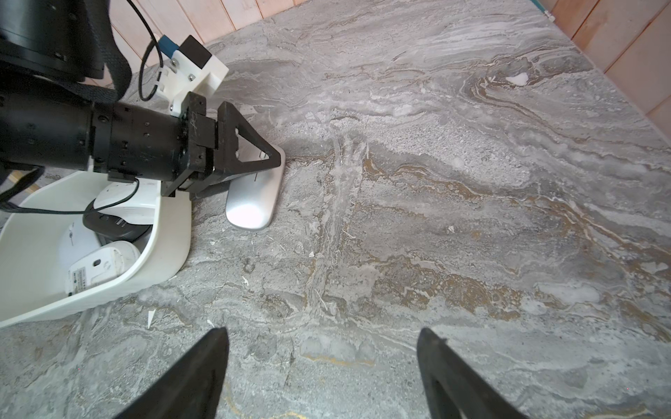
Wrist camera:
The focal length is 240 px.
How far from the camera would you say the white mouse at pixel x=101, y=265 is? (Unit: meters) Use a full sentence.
Measured from the camera, the white mouse at pixel x=101, y=265 is 0.282 meters away.

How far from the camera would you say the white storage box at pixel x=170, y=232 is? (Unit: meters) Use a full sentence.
Measured from the camera, the white storage box at pixel x=170, y=232 is 0.272 meters away.

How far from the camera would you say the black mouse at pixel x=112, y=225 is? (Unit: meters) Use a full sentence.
Measured from the camera, the black mouse at pixel x=112, y=225 is 0.309 meters away.

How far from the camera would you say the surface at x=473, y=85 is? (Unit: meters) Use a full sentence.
Measured from the camera, the surface at x=473, y=85 is 0.291 meters away.

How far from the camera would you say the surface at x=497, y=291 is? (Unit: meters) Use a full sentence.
Measured from the camera, the surface at x=497, y=291 is 0.207 meters away.

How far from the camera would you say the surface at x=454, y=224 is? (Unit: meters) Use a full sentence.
Measured from the camera, the surface at x=454, y=224 is 0.236 meters away.

